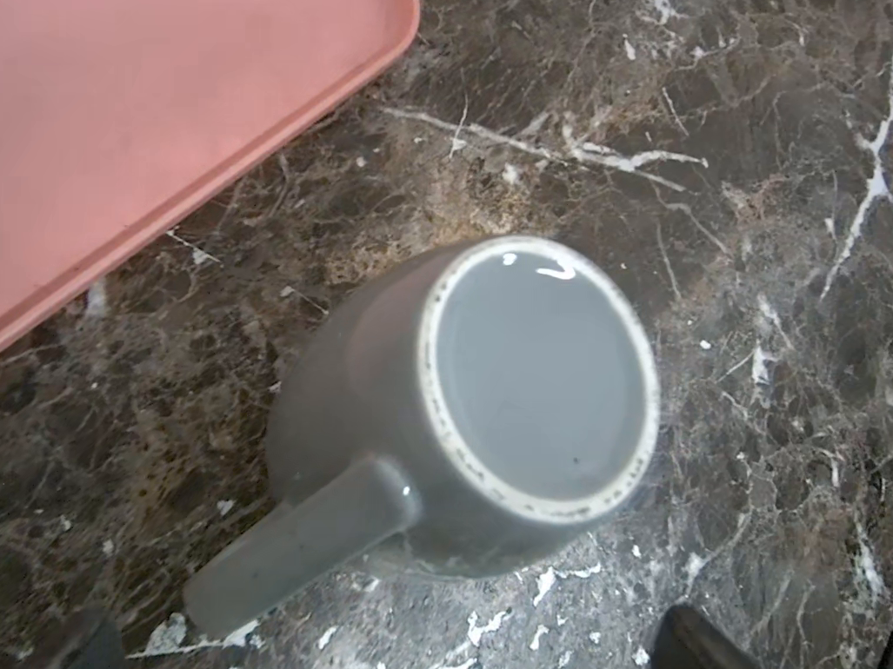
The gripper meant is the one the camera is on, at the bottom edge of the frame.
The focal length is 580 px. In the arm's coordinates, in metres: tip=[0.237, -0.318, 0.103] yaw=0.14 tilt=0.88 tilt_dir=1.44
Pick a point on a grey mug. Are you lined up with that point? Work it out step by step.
Grey mug: at (465, 414)
Going straight down, the gripper lands at: (287, 602)
Error right in the picture: about 0.014 m
Error up in the picture: about 0.034 m
Picture right, in the arm's axes = (cos(yaw), sin(yaw)) = (cos(0.14), sin(0.14)) = (0.990, 0.140)
Picture up, in the arm's axes = (-sin(yaw), cos(yaw)) = (-0.140, 0.990)
Move = error right * picture right + error up * picture up = 0.014 * (0.990, 0.140) + 0.034 * (-0.140, 0.990) = (0.009, 0.036) m
New position = tip + move = (0.237, -0.318) + (0.009, 0.036) = (0.246, -0.282) m
Distance to move = sqrt(0.009^2 + 0.036^2) = 0.037 m
Lined up (within 0.02 m)? 0.037 >= 0.02, so no
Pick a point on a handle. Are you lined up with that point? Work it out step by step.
Handle: at (367, 506)
Going straight down, the gripper lands at: (287, 602)
Error right in the picture: about 0.000 m
Error up in the picture: about 0.020 m
Picture right, in the arm's axes = (cos(yaw), sin(yaw)) = (cos(0.14), sin(0.14)) = (0.990, 0.140)
Picture up, in the arm's axes = (-sin(yaw), cos(yaw)) = (-0.140, 0.990)
Move = error right * picture right + error up * picture up = 0.000 * (0.990, 0.140) + 0.020 * (-0.140, 0.990) = (-0.003, 0.020) m
New position = tip + move = (0.237, -0.318) + (-0.003, 0.020) = (0.234, -0.298) m
Distance to move = sqrt((-0.003)^2 + 0.020^2) = 0.02022 m
Lined up (within 0.02 m)? 0.02022 >= 0.02, so no
